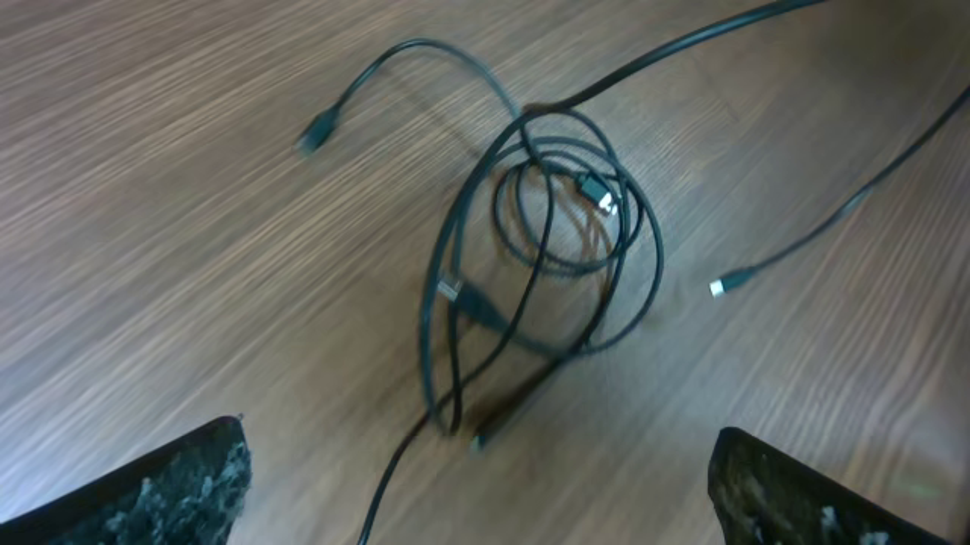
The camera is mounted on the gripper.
Identify whether the small plug @ <322, 127> is left or right of the gripper in the image. Tell me briefly. Answer: Left!
